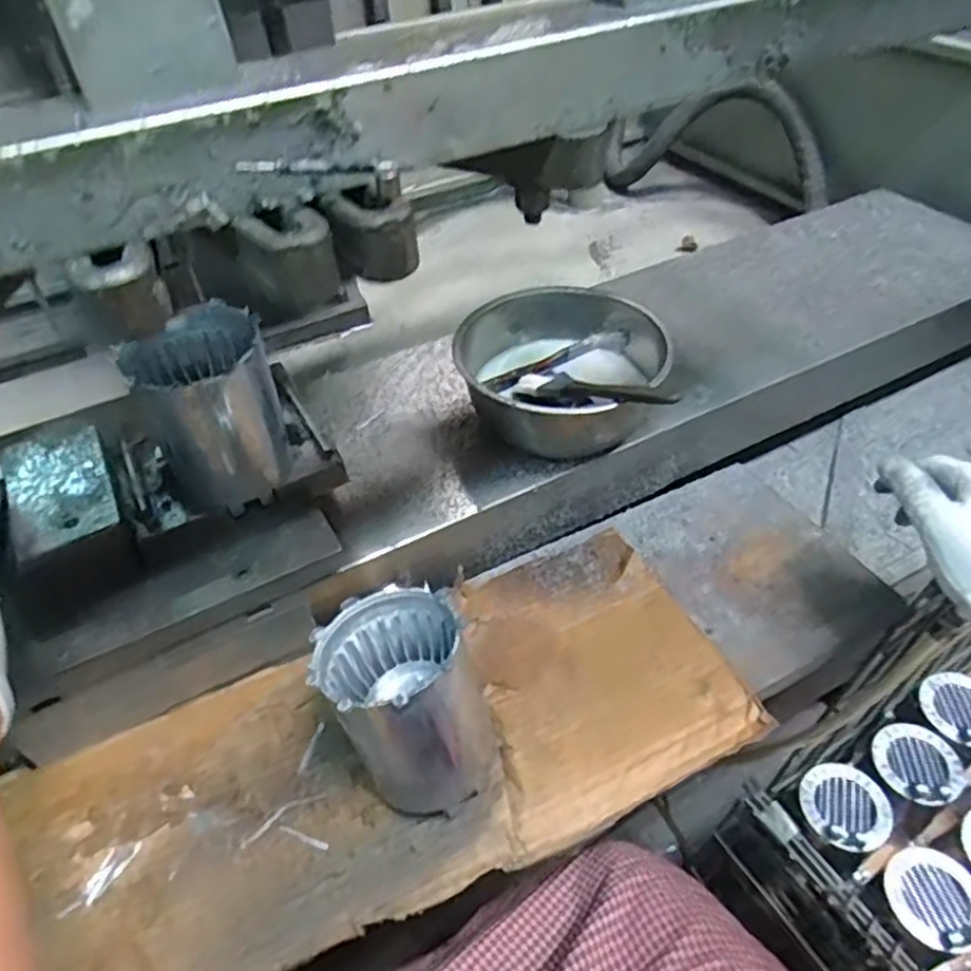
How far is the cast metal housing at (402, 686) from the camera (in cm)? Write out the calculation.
Opposite edges: (353, 599), (461, 804)
Real size ~ 15.1 cm
Size in pixels = sqrt((461 - 353)**2 + (804 - 599)**2) = 232 px
Focal length ~ 710 px
Depth = focal length * real size / size in pixels = 710 * 15.1 / 232 = 46.2 cm
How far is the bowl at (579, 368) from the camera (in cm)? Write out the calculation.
Opposite edges: (453, 362), (672, 362)
Real size ~ 20.1 cm
Size in pixels = 672 - 453 = 219 px
Depth = focal length * real size / size in pixels = 710 * 20.1 / 219 = 65.2 cm
